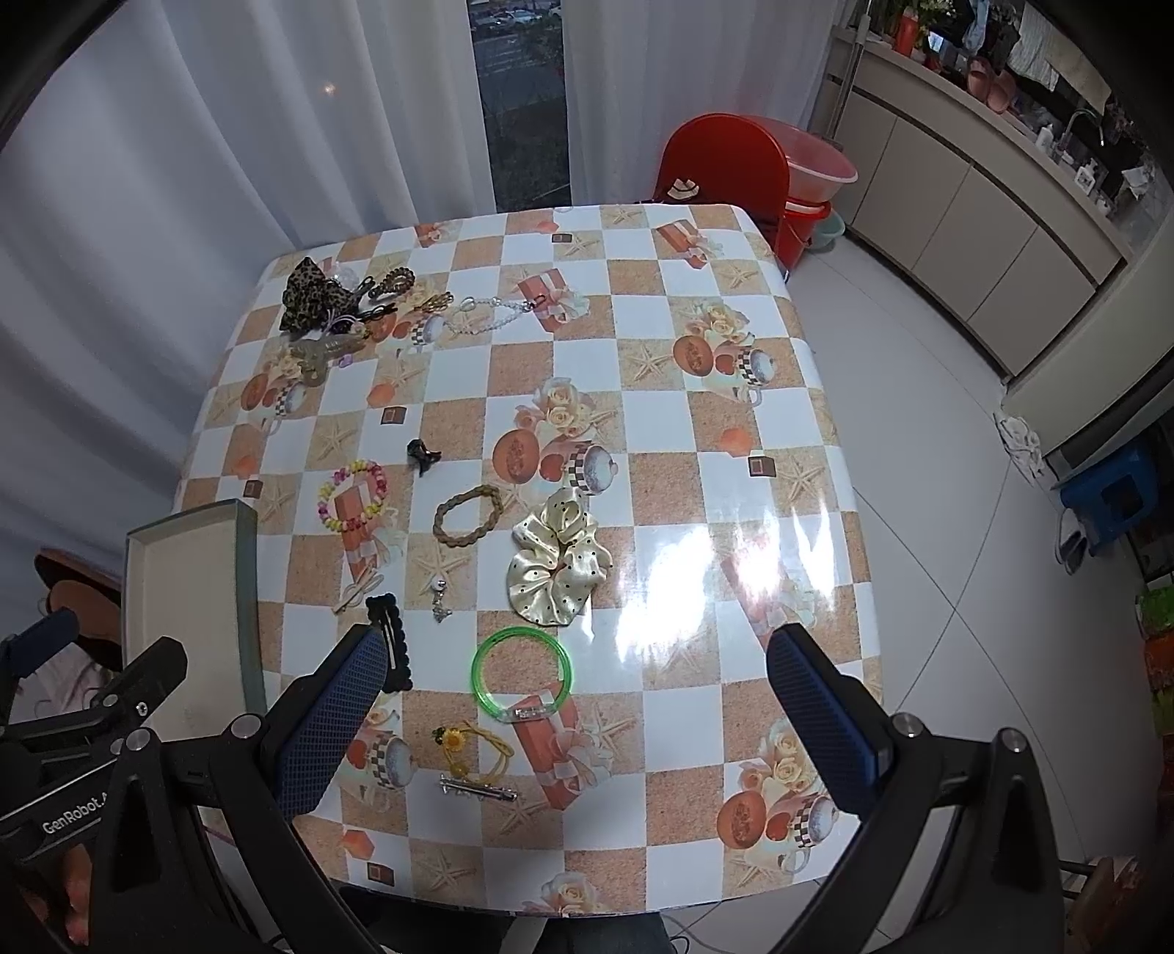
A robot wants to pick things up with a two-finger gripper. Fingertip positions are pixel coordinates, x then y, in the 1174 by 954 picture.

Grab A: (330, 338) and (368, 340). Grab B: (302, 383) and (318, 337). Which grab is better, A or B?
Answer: B

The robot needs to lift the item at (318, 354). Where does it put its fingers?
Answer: [[300, 388], [319, 332]]

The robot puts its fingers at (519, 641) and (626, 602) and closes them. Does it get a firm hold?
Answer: No

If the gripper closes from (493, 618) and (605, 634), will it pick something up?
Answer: No

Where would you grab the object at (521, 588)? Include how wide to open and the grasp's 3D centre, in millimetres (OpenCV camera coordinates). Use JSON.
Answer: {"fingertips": [[503, 559], [619, 570]], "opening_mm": 90, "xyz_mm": [-11, 50, 347]}

